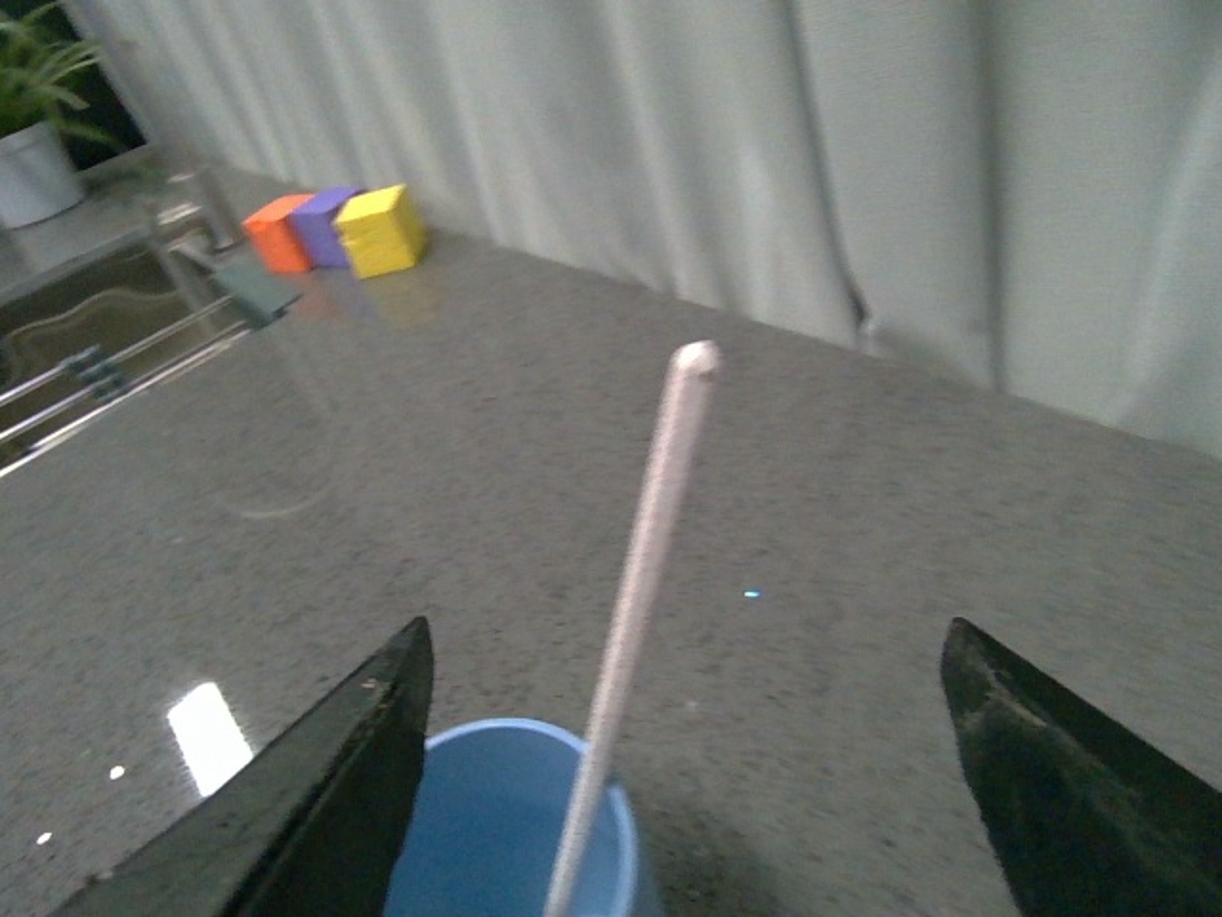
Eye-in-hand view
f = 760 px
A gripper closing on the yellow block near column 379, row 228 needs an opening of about seventy-four millimetres.
